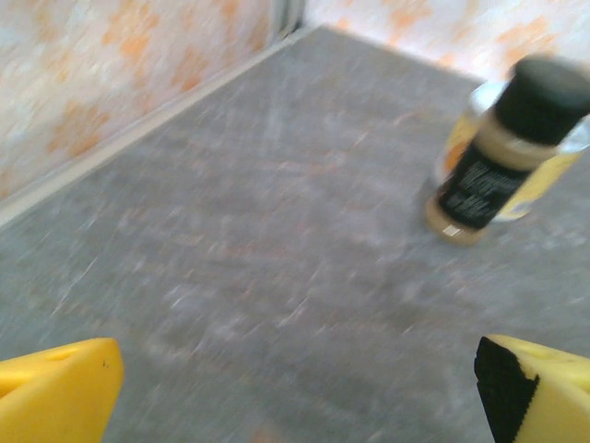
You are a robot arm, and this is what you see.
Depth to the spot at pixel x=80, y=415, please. That's 80 mm.
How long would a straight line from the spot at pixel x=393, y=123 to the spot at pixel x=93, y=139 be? My estimate is 261 mm.
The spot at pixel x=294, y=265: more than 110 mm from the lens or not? yes
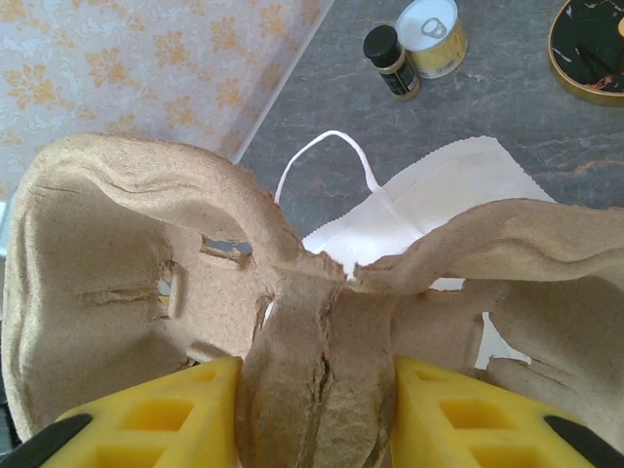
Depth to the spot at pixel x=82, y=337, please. That's 118 mm.
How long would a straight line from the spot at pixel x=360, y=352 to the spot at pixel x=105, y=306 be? My estimate is 89 mm.
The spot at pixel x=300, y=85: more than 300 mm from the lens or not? yes
